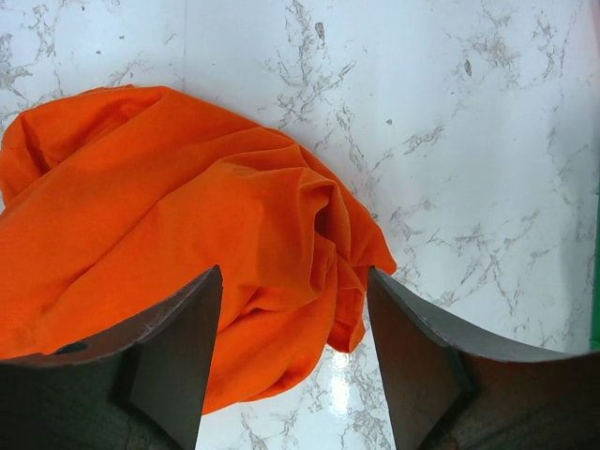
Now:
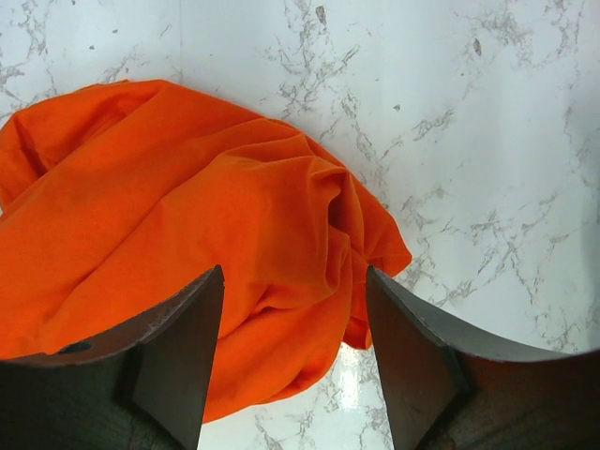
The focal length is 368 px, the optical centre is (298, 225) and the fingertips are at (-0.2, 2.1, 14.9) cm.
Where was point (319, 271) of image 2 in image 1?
[305, 276]
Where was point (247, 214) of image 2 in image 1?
[240, 219]
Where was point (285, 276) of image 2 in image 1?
[274, 280]
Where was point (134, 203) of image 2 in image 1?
[133, 204]
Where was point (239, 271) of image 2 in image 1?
[230, 273]
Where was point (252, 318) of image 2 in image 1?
[241, 318]
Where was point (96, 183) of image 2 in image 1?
[97, 183]
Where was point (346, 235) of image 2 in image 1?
[332, 243]
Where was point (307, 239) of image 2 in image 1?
[295, 246]
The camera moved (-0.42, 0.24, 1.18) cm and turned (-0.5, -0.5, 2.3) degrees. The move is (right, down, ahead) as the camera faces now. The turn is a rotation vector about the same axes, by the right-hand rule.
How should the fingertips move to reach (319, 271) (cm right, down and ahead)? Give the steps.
In image 1: (305, 276)
Lens distortion: small
Without the rotation = (305, 276) rotated by (0.5, 0.5, -2.3) degrees = (310, 272)
Disparity in x = 310 - 319 = -9 px, too small to triangulate
Estimated depth ≈ 23.1 cm
Right of the camera = (x - centre x) · depth / focal length = (319 - 298) · 23.1 / 368 = 1.3 cm
Down from the camera = (y - centre y) · depth / focal length = (271 - 225) · 23.1 / 368 = 2.9 cm
Offset = (right, down, depth) - fingertips = (1.3, 2.9, 23.1) - (-0.2, 2.1, 14.9) = (1.5, 0.8, 8.2) cm
Between the fingers? no
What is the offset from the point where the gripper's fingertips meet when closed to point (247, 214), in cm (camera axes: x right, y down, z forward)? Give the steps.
In image 1: (240, 219)
Lens distortion: small
Without the rotation = (240, 219) rotated by (0.5, 0.5, -2.3) degrees = (243, 218)
Disparity in x = 243 - 247 = -4 px, too small to triangulate
Estimated depth ≈ 23.0 cm
Right of the camera = (x - centre x) · depth / focal length = (247 - 298) · 23.0 / 368 = -3.2 cm
Down from the camera = (y - centre y) · depth / focal length = (214 - 225) · 23.0 / 368 = -0.7 cm
Offset = (right, down, depth) - fingertips = (-3.2, -0.7, 23.0) - (-0.2, 2.1, 14.9) = (-3.0, -2.8, 8.1) cm
Between the fingers? no
